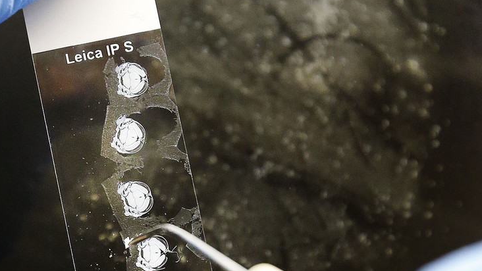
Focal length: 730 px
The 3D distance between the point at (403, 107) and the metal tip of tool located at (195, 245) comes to 6.2 centimeters.
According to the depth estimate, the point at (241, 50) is 17.8 centimeters from the camera.
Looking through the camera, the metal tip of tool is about 17.1 centimeters away.
